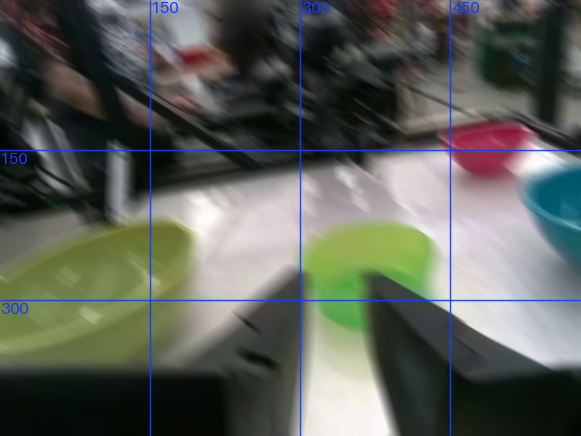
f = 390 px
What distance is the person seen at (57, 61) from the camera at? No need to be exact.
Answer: About 101 cm.
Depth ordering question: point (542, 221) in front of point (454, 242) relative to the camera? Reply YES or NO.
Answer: YES.
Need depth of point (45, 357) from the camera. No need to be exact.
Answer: About 27 cm.
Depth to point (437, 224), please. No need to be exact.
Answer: About 47 cm.
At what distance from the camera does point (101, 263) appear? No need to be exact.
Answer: About 43 cm.
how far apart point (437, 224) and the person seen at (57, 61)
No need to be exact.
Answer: About 103 cm.
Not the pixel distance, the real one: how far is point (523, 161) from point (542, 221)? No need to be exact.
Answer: About 33 cm.
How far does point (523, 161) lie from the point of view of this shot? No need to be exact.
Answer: About 60 cm.
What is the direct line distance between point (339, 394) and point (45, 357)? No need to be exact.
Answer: About 21 cm.
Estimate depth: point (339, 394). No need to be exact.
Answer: About 28 cm.
